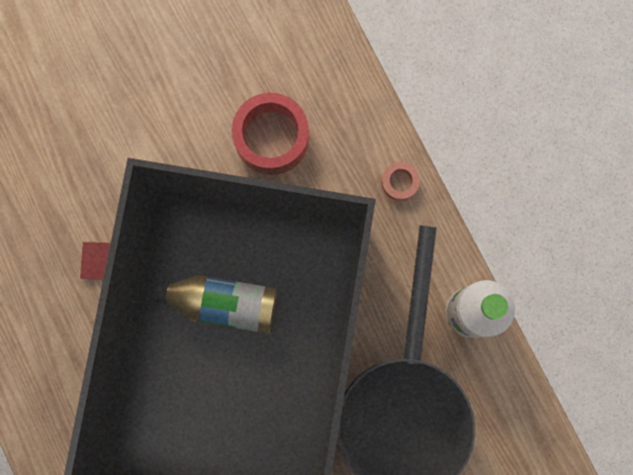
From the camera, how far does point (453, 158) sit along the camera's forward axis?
7.133 feet

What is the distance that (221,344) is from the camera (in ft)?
3.868

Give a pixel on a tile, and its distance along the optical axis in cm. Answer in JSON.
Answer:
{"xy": [94, 259], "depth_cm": 118.6}

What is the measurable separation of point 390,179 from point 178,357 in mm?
378

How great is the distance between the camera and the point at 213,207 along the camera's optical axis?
3.948 feet

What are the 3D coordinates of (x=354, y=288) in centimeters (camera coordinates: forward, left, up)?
(102.2, -4.5, -6.0)

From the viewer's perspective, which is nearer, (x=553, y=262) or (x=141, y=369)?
(x=141, y=369)

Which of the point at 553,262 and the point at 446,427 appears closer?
the point at 446,427

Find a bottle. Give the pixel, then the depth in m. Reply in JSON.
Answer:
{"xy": [221, 302], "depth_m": 1.126}

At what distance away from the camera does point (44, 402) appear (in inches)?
46.10

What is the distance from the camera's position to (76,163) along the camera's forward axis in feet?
3.981

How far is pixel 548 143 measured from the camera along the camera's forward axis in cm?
218.0

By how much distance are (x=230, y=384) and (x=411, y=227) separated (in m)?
0.326

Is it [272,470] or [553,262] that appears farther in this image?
[553,262]

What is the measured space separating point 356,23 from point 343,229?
0.296 m

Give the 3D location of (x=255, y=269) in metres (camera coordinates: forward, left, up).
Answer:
(1.192, 0.083, -0.044)

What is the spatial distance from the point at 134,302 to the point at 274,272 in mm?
193

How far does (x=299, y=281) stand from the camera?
1.190m

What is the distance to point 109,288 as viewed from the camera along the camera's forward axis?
1026 millimetres
